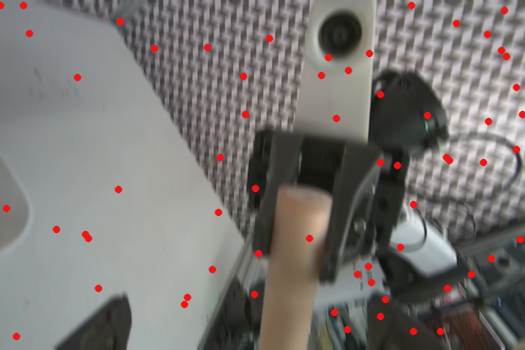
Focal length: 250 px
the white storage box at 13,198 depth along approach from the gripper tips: 0.18 m
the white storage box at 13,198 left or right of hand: left
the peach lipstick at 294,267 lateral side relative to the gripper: right
